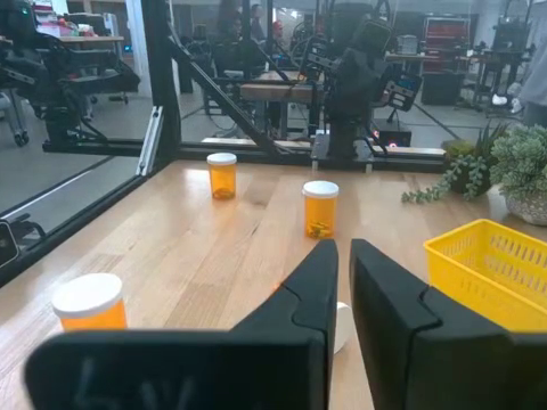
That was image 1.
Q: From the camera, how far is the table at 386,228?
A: 497 millimeters.
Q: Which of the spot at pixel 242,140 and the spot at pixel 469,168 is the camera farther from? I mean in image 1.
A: The spot at pixel 242,140.
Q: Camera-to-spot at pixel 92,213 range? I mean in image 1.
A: 541 millimeters.
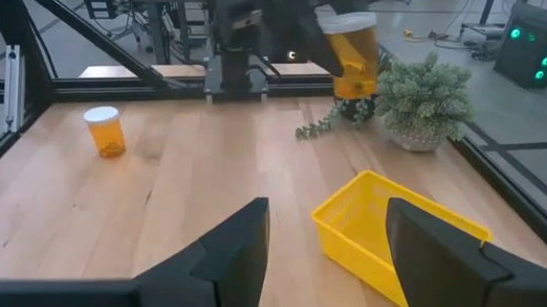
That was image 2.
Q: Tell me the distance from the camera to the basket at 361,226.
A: 401 millimeters.
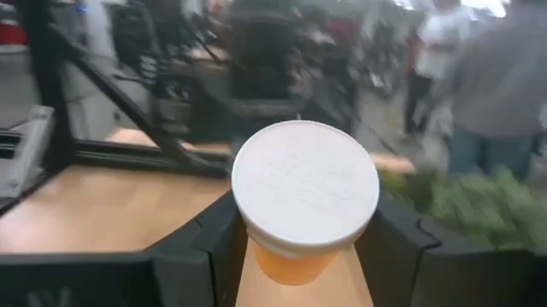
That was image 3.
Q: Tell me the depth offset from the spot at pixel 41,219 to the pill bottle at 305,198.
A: -288 millimeters.
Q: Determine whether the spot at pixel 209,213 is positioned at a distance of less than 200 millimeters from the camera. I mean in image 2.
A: No.
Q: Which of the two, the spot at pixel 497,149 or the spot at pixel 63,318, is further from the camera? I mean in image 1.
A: The spot at pixel 497,149.
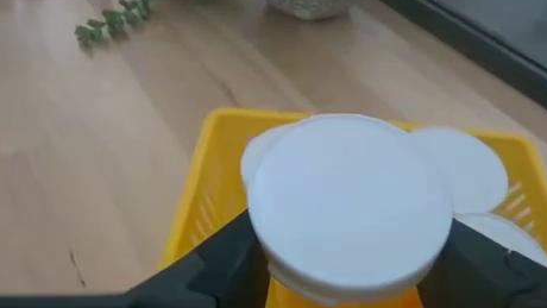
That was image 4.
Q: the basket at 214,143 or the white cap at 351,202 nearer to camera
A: The white cap.
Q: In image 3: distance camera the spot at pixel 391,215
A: 74 millimeters.
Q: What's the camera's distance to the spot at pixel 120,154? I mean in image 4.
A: 241 millimeters.
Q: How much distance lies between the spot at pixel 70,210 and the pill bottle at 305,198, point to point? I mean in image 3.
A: 437 millimeters.
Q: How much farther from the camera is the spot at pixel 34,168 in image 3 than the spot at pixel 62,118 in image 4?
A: 172 millimeters.
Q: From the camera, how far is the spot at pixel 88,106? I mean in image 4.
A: 269 millimeters.
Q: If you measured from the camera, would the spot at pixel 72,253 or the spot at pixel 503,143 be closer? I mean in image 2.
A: The spot at pixel 72,253.
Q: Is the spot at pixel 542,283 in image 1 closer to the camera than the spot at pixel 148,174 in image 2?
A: Yes.
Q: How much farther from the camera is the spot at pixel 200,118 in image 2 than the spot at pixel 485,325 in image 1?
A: 567 millimeters.
